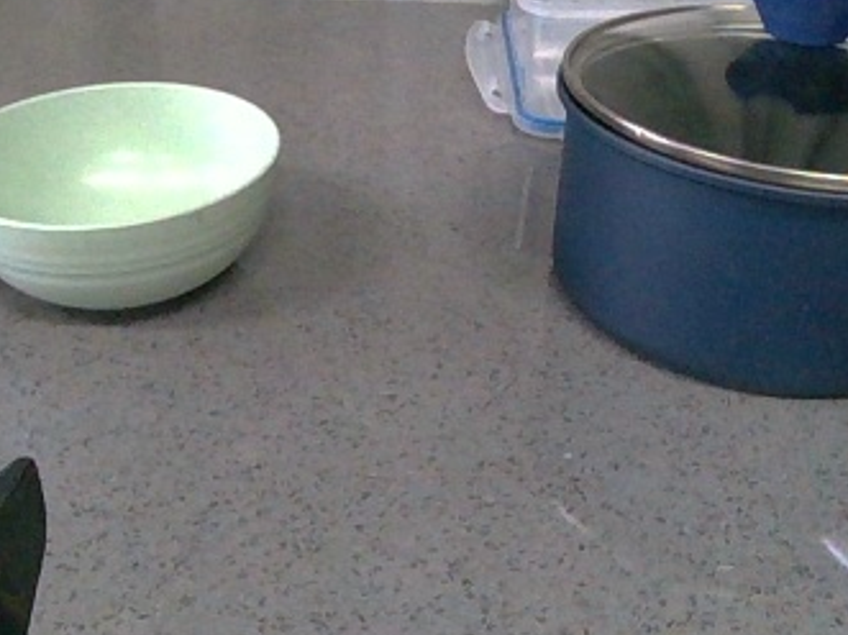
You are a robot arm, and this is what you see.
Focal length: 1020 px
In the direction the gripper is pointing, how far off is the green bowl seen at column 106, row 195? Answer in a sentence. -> Along the gripper's pointing direction, the green bowl seen at column 106, row 195 lies ahead of the fingertips by 0.335 meters.
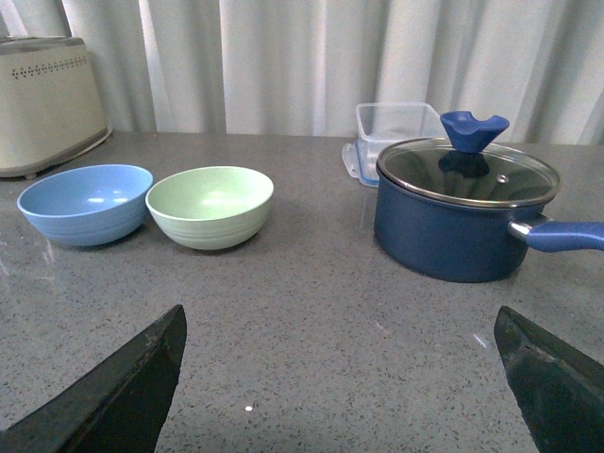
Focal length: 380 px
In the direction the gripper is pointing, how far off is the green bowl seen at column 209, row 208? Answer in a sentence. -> Along the gripper's pointing direction, the green bowl seen at column 209, row 208 lies ahead of the fingertips by 0.335 meters.
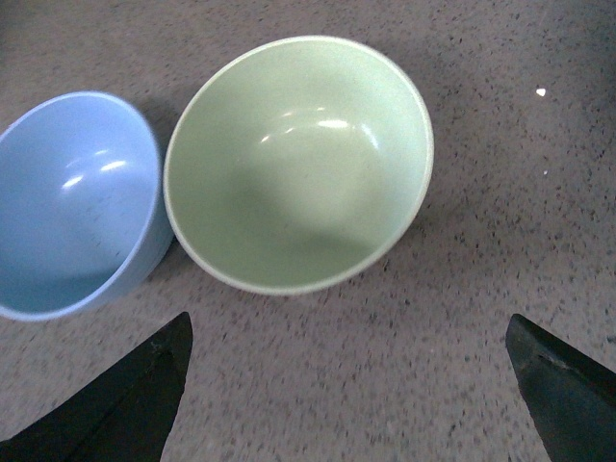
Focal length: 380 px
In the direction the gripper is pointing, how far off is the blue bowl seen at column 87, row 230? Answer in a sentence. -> Along the gripper's pointing direction, the blue bowl seen at column 87, row 230 lies ahead of the fingertips by 0.153 meters.
